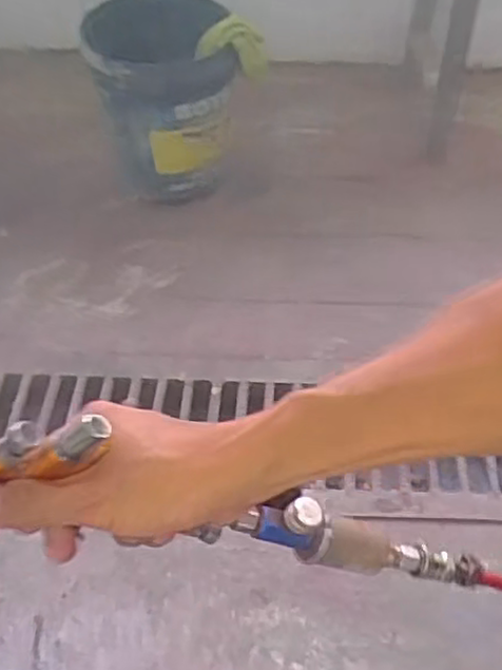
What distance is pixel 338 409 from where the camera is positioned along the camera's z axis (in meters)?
0.353

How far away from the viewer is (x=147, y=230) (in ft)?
5.341

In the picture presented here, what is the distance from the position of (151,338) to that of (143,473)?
1.071 metres

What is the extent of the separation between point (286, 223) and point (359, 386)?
1.306m

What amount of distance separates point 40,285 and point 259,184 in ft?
1.838

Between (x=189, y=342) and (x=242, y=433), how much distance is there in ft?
3.465

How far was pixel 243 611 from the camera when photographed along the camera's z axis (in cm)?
108.7

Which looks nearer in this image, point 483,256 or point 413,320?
point 413,320

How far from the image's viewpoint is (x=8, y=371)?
1.420 meters

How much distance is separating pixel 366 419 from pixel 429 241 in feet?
4.246

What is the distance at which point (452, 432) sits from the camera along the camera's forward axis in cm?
33.6

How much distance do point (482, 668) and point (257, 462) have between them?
2.703ft

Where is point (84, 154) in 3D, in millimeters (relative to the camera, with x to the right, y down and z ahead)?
(-363, -391, 1710)

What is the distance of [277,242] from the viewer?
1.586 metres

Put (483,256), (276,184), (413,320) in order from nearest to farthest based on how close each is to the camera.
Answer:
(413,320), (483,256), (276,184)

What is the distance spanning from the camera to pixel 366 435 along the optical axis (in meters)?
0.349

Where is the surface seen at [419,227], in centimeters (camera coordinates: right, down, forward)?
(36.3, -22.9, 158.9)

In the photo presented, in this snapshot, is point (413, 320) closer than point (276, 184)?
Yes

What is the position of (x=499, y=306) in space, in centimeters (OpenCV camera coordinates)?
(11.6, -1.3, 33.7)

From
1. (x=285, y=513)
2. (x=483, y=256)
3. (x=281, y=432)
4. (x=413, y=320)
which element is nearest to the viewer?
(x=281, y=432)

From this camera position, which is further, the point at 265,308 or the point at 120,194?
the point at 120,194

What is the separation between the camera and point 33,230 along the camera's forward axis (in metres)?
1.660

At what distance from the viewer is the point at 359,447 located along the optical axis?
352 millimetres
